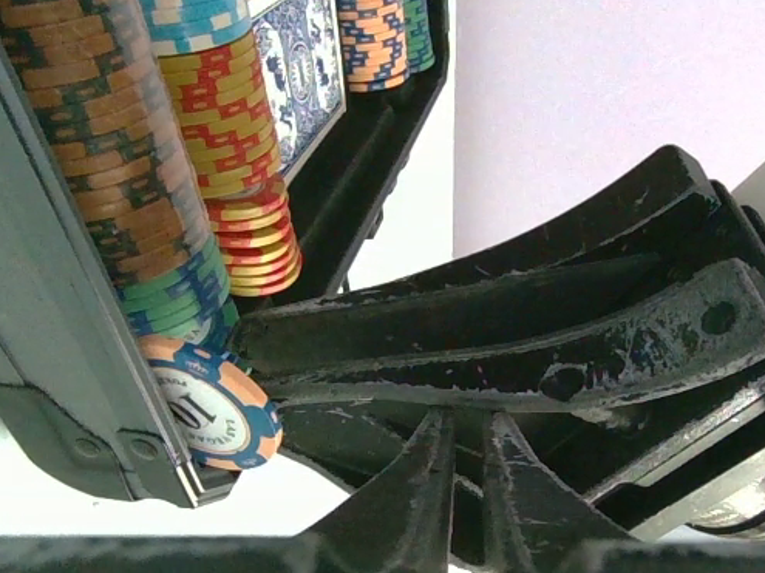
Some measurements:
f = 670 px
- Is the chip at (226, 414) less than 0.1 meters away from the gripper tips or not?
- Yes.
